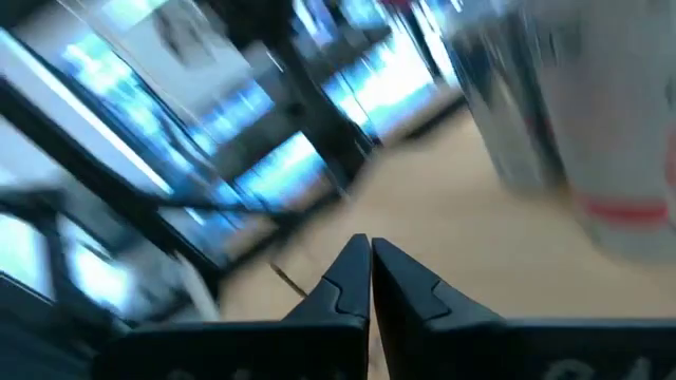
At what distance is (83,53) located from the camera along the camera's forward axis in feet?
7.112

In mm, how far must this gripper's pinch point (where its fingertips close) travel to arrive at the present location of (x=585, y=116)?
109

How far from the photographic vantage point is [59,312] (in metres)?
0.623

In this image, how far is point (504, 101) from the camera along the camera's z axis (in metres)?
0.213

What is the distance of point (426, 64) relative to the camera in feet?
8.440

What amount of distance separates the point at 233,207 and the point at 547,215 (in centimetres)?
55.2

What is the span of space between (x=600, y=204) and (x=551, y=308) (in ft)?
0.204

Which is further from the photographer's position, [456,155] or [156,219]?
[156,219]

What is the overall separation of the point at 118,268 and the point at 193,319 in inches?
110.79

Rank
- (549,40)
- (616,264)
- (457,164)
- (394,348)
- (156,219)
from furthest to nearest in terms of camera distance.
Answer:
(156,219), (457,164), (616,264), (549,40), (394,348)

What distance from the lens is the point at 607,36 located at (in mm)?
117

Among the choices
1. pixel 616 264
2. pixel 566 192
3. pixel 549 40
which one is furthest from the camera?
pixel 566 192

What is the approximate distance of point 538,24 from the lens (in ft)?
0.428

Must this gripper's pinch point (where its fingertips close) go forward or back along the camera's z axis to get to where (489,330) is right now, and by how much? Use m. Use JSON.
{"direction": "back", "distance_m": 0.071}

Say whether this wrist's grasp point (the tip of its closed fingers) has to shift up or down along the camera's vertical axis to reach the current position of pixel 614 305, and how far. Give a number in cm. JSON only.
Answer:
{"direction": "down", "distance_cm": 4.0}

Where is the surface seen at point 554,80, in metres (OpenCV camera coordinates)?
(0.088, -0.046, 0.144)

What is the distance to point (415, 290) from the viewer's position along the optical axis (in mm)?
69

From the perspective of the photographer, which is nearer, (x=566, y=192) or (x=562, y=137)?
(x=562, y=137)

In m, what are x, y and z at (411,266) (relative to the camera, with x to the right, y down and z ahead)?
(0.016, 0.018, 0.081)

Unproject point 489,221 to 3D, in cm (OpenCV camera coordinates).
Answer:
(10.8, 2.4, 25.6)

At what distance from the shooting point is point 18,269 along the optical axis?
2.173 m

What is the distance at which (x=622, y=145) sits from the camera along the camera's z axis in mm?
142

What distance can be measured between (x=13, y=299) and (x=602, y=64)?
290.4 cm

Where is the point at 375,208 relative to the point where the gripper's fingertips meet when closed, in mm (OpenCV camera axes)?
(20, 0, 235)

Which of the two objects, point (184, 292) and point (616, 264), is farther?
point (184, 292)

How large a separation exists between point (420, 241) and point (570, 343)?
0.247 meters
